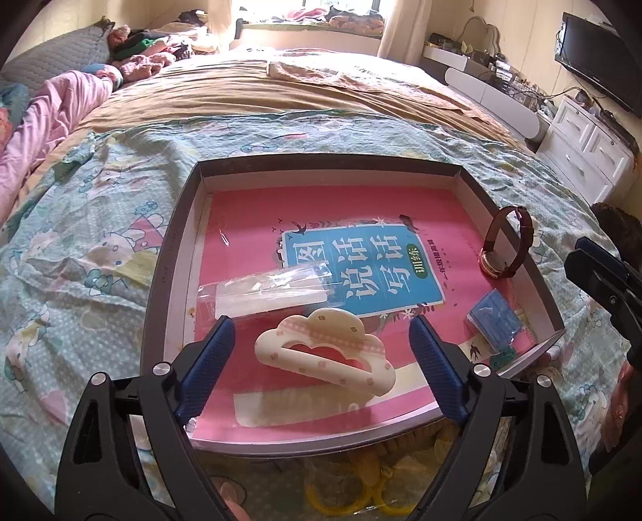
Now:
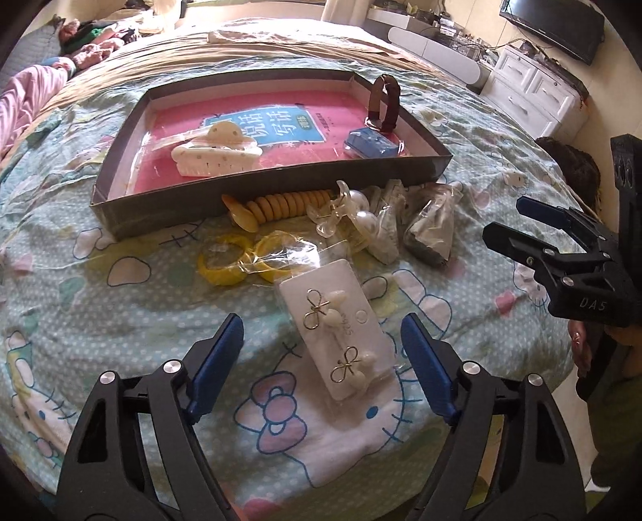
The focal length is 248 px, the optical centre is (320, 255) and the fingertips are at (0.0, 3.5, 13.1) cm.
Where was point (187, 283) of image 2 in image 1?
[295, 510]
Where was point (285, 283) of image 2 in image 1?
out of view
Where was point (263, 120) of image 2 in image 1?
[368, 255]
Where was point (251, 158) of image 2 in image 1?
[383, 387]
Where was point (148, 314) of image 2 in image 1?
out of view
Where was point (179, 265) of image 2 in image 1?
[282, 490]
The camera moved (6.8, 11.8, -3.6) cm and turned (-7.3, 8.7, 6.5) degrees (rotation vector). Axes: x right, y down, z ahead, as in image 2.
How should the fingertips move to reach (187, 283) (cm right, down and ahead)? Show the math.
In image 1: (295, 510)
Lens distortion: too large to triangulate
Depth: about 13.3 cm
Right of the camera: about -8.0 cm
Down from the camera: about 1.7 cm
Offset = (right, down, depth) - fingertips = (-8.0, 1.7, 13.3) - (0.0, 3.5, 13.1) = (-8.0, -1.8, 0.2) cm
Between the fingers? no
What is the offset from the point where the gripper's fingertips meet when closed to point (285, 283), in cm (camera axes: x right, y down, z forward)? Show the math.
In image 1: out of view, so can't triangulate
Depth: about 11.6 cm
Right of the camera = (x - centre x) * depth / focal length = (285 - 320) * 11.6 / 248 = -1.6 cm
Down from the camera = (y - centre y) * depth / focal length = (283 - 255) * 11.6 / 248 = 1.3 cm
Offset = (right, down, depth) - fingertips = (-1.6, 1.3, 11.6) - (0.0, 3.5, 13.1) = (-1.6, -2.2, -1.5) cm
Between the fingers? no
